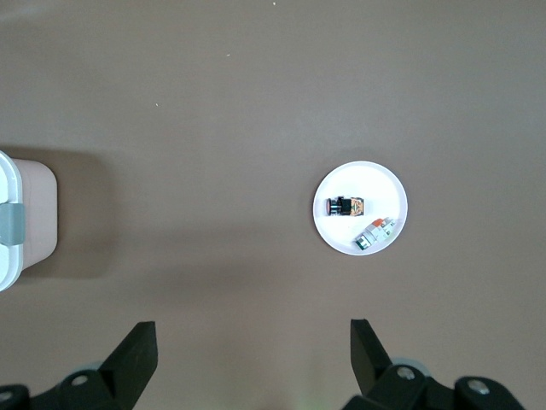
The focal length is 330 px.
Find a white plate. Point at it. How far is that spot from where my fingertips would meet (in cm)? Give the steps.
Where the fingertips would meet: at (253, 326), depth ≈ 16.4 cm
White plate: at (364, 179), depth ≈ 64.8 cm
Ahead = object depth - fingertip depth = 64.8 - 16.4 = 48.4 cm
Right of the fingertips ≈ 18.7 cm
Down from the fingertips ≈ -11.2 cm
Straight-line distance = √(ahead² + right² + down²) = √(48.4² + 18.7² + (-11.2)²) = 53.1 cm
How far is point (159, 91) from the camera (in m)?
0.632
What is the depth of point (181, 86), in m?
0.631
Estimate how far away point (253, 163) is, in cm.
64.7
